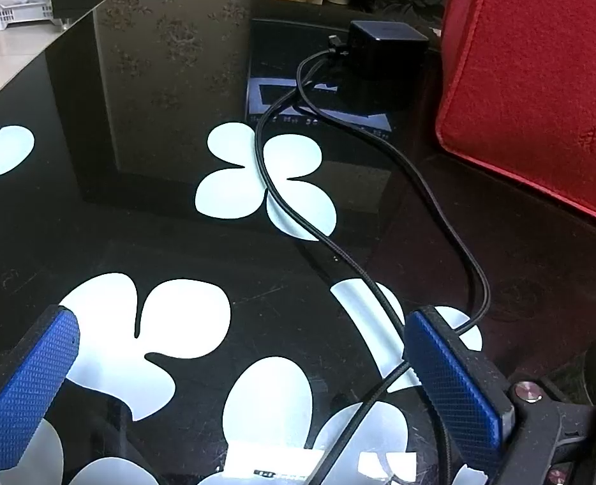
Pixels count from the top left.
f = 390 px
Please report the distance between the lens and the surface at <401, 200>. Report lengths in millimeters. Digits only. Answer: 222
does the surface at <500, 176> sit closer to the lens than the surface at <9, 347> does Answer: no
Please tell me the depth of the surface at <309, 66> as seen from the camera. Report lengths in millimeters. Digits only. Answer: 305
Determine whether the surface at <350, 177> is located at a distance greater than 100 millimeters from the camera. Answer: yes
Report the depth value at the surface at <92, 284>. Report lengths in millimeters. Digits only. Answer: 156
